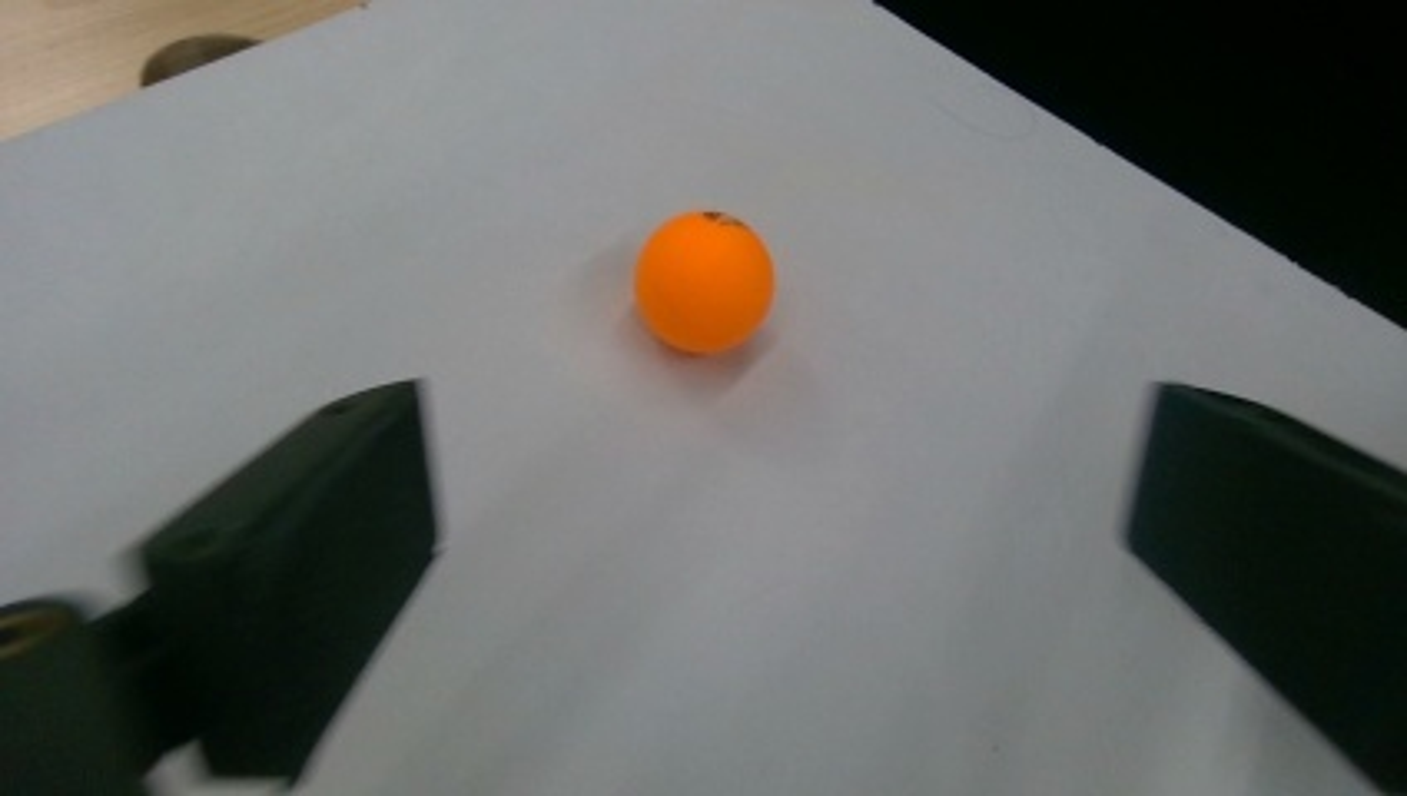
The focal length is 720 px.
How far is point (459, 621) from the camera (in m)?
0.163
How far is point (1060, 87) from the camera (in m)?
0.402
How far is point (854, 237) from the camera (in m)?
0.259
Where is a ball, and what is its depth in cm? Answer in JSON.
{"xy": [705, 283], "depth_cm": 19.3}
